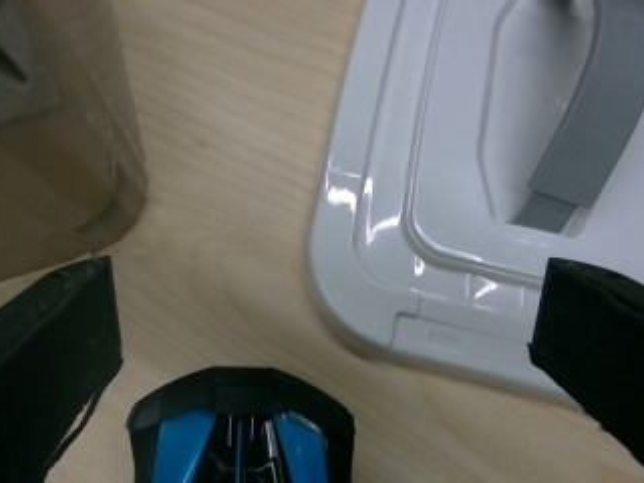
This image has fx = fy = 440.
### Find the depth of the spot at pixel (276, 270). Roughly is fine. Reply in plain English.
The spot at pixel (276, 270) has a depth from the camera of 7 in.

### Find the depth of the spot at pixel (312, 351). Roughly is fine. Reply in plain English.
The spot at pixel (312, 351) has a depth from the camera of 7 in.

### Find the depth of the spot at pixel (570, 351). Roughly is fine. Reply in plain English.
The spot at pixel (570, 351) has a depth from the camera of 3 in.

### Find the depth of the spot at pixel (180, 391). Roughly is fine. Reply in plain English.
The spot at pixel (180, 391) has a depth from the camera of 5 in.

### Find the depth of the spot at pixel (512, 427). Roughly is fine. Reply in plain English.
The spot at pixel (512, 427) has a depth from the camera of 6 in.

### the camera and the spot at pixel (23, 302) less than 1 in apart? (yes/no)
no

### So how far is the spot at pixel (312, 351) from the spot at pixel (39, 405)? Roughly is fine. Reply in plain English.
As the crow flies, the spot at pixel (312, 351) to the spot at pixel (39, 405) is 5 in.

